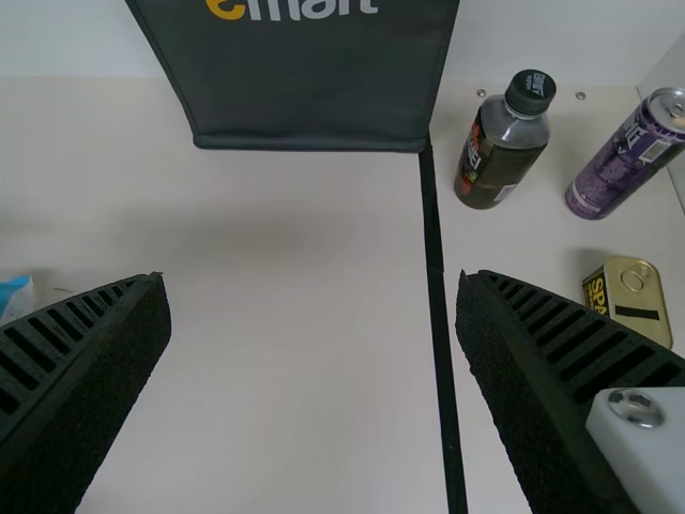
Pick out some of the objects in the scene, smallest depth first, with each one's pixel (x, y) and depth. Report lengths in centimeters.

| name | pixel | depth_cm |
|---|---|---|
| purple beverage can | [653, 135] | 38.0 |
| dark plastic bottle | [508, 132] | 39.5 |
| gold spam can | [626, 290] | 41.8 |
| black emart bag | [244, 74] | 44.1 |

